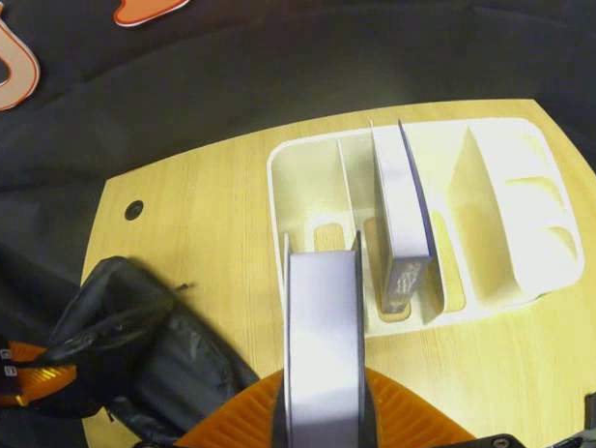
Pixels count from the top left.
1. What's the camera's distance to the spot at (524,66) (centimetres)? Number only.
42.1
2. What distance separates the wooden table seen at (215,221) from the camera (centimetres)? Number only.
57.6
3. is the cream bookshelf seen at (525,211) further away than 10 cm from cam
yes
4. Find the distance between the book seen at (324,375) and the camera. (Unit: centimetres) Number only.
11.3
